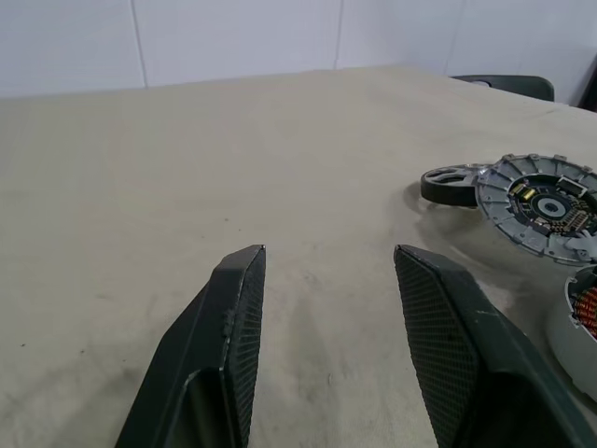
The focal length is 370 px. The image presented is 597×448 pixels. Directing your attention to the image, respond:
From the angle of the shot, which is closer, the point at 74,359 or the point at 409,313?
the point at 409,313

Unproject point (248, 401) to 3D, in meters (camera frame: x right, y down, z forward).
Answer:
(-0.010, 0.036, 0.075)

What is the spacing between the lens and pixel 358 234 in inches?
10.42

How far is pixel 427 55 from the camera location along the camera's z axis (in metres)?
0.877

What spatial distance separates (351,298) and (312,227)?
2.86 inches

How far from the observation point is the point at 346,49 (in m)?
0.785

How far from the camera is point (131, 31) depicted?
0.549 m

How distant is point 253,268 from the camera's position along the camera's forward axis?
8.5cm

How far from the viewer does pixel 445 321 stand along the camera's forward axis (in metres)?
0.071

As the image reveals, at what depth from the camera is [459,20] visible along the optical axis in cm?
86.2

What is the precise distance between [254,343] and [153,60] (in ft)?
2.044

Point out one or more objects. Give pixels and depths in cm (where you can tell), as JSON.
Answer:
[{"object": "beige worktop", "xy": [187, 159]}, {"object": "spoked rotor", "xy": [546, 215], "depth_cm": 22.2}, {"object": "dark ring", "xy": [448, 185]}, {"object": "motor housing", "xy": [578, 318], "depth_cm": 16.8}]

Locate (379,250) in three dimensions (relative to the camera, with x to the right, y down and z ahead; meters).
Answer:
(0.055, 0.017, 0.250)

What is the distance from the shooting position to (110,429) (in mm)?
147

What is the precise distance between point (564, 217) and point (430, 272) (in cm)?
19.3

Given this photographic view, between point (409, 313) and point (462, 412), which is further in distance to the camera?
point (409, 313)

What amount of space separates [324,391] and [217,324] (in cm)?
11.6
